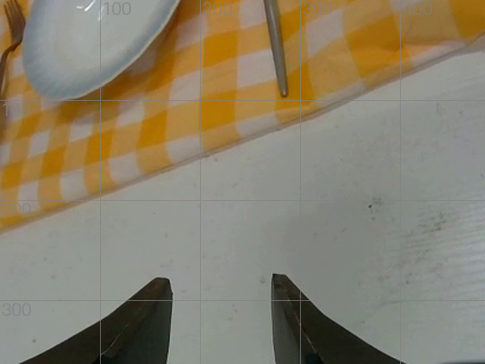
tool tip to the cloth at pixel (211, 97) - 17.1 centimetres
